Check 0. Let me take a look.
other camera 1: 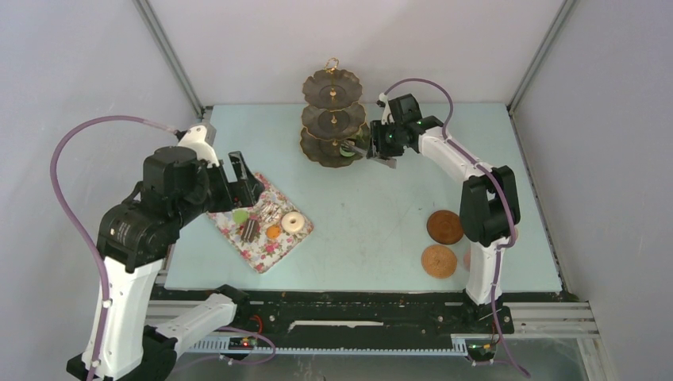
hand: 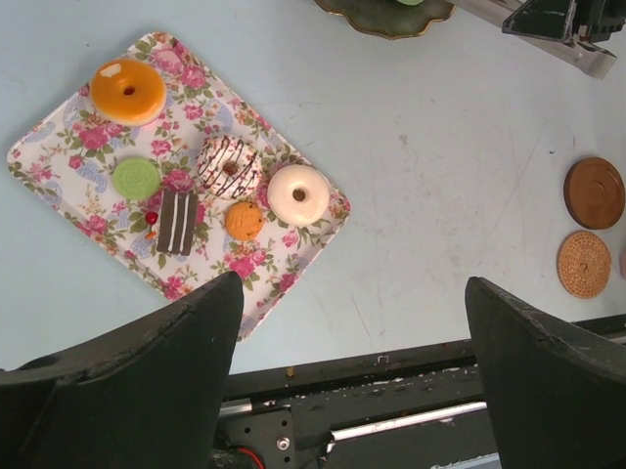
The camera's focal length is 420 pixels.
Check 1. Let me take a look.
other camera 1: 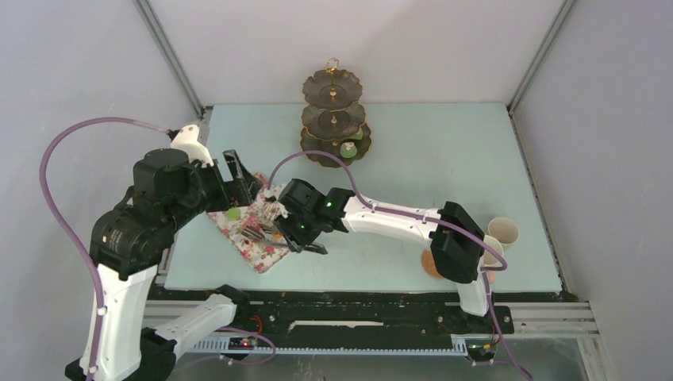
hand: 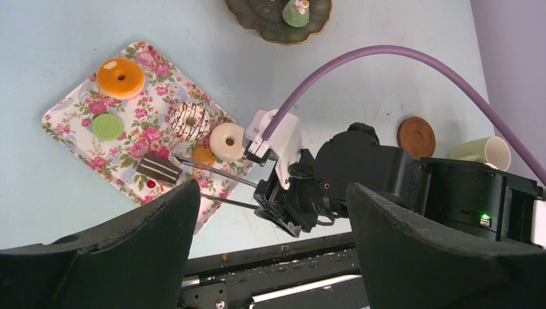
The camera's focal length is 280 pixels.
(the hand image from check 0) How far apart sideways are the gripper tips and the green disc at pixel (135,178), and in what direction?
left by 228 mm
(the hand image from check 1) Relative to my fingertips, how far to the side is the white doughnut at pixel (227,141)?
left by 81 mm
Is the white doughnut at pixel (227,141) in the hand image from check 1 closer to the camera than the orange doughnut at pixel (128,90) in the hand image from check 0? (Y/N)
N
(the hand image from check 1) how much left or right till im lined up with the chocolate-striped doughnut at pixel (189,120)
left by 140 mm
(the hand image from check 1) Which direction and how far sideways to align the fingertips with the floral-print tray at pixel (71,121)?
left by 318 mm
